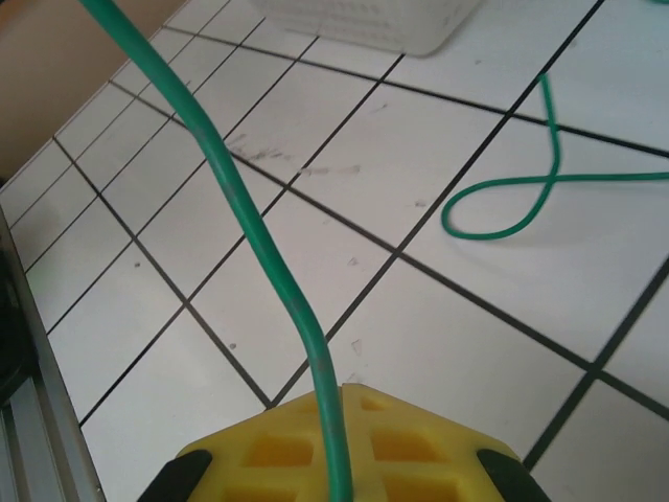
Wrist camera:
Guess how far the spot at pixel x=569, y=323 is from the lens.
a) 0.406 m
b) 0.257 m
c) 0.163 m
c
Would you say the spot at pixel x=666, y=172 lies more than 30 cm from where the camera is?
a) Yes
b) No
b
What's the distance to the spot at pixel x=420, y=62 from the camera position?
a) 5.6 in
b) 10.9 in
b
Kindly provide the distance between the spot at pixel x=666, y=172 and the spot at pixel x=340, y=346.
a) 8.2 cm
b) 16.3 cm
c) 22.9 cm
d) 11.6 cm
b
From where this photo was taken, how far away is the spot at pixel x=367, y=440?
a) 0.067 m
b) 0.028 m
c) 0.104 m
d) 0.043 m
a
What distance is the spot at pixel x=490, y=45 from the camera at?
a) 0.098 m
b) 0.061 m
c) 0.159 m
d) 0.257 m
d
